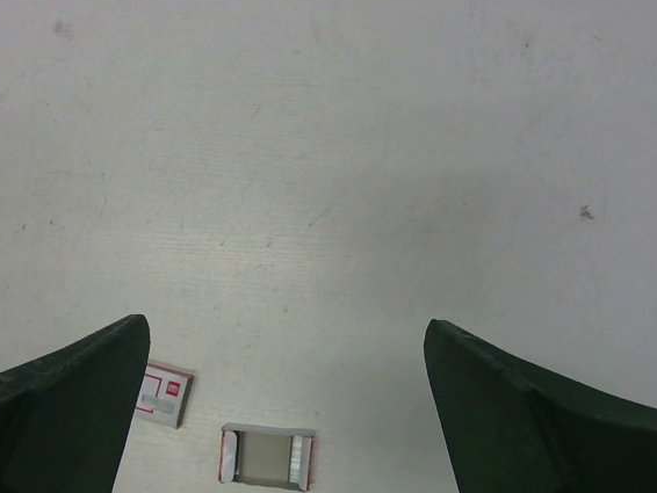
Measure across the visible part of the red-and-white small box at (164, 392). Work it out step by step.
True size ≈ 4.2 cm
Endpoints: (156, 421), (172, 365)
Size in the image = √((172 − 156)² + (421 − 365)²) = 58 px
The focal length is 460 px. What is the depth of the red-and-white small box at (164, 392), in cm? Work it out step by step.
Depth = focal length × true size ÷ size in the image = 460 × 4.2 ÷ 58 = 33.3 cm
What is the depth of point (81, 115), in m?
0.38
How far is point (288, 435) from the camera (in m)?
0.34
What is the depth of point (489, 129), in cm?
35.1
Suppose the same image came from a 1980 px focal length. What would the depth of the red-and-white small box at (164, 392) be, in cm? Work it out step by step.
Depth = focal length × true size ÷ size in the image = 1980 × 4.2 ÷ 58 = 143.4 cm
